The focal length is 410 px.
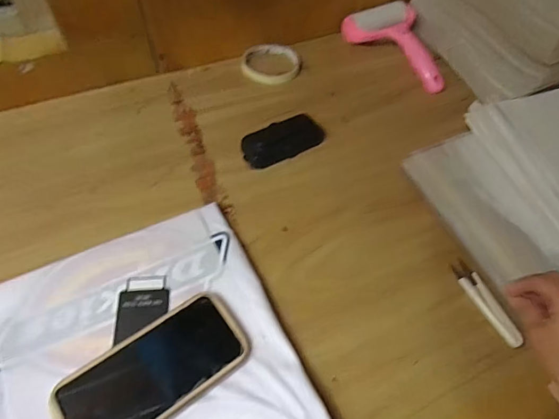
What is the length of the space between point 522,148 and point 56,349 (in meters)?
0.565

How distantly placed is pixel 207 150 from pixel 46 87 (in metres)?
0.231

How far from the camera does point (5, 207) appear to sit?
484 mm

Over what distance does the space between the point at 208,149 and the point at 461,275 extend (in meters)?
0.347

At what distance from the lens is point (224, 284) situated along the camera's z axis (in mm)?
424

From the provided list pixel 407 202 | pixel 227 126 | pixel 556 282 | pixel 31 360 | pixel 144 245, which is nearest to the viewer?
pixel 556 282

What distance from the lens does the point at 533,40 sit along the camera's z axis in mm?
521

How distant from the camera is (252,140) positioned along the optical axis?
530 mm

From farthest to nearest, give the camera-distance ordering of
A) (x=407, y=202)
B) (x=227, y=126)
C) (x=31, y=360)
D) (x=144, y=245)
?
(x=227, y=126), (x=407, y=202), (x=144, y=245), (x=31, y=360)

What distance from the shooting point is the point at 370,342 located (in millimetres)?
404

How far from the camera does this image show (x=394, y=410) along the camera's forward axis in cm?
37.4

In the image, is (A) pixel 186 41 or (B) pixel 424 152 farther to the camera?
(A) pixel 186 41

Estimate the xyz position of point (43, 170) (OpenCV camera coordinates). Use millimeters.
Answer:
(-286, -48, 510)

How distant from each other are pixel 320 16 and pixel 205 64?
207 mm

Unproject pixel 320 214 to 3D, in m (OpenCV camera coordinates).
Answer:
(0.049, 0.006, 0.481)

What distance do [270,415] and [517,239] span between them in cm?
34.1

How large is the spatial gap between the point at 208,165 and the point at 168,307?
7.61 inches

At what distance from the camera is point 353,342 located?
0.403 metres

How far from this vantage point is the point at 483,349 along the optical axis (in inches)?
15.79

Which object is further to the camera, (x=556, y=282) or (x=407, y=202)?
(x=407, y=202)

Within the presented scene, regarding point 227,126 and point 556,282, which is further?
point 227,126

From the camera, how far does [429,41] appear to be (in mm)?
674

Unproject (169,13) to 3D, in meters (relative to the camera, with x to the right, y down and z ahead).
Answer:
(-0.150, -0.268, 0.565)
